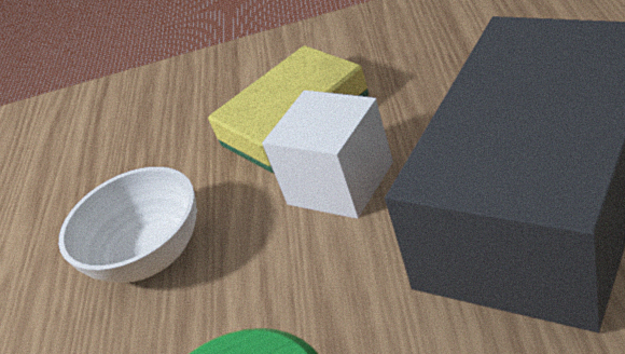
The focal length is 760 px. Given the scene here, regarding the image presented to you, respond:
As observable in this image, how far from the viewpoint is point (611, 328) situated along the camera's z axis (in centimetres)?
37.9

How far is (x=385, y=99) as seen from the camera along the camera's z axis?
22.62 inches

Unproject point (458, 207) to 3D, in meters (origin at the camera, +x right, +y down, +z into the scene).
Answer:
(0.071, 0.015, 0.366)

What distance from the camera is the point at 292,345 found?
0.288 m

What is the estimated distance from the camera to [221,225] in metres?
0.520

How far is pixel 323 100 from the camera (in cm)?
49.8

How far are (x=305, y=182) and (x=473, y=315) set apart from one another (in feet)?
0.462

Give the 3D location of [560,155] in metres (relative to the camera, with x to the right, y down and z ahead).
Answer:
(0.123, -0.010, 0.372)

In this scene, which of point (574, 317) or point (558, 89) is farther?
point (558, 89)

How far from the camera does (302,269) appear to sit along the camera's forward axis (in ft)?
1.539

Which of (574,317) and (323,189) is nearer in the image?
(574,317)

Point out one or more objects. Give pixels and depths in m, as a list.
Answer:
- bowl [130, 226]: 0.535 m
- box [533, 168]: 0.371 m
- cube [330, 152]: 0.456 m
- sponge [277, 96]: 0.565 m

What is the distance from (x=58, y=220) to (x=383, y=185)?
24.6 cm

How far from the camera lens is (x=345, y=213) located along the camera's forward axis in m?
0.491

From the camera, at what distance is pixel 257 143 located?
53.1cm

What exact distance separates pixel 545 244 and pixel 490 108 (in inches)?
3.69

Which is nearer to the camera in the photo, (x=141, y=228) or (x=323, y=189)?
(x=323, y=189)

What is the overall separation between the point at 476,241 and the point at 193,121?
12.43 inches
